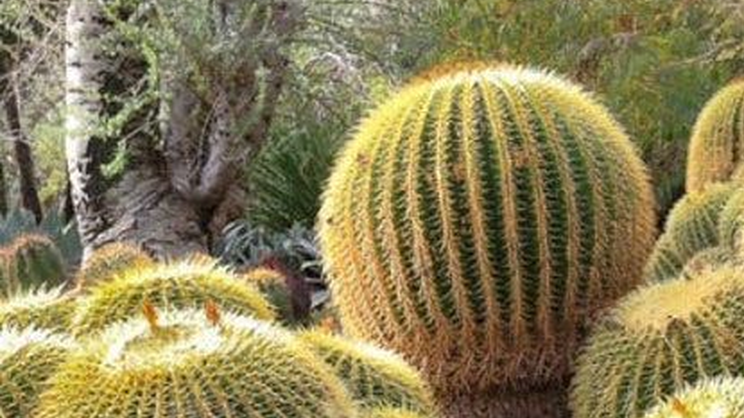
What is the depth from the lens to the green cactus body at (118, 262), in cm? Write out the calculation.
Opposite edges: (76, 283), (149, 253)
Actual size across the line of sight ≈ 25.6 cm
Size in pixels = √((149 - 76)² + (283 - 253)²) = 79 px
Focal length ≈ 1510 px
Distance = focal length × actual size / size in pixels = 1510 × 25.6 / 79 = 489.3 cm
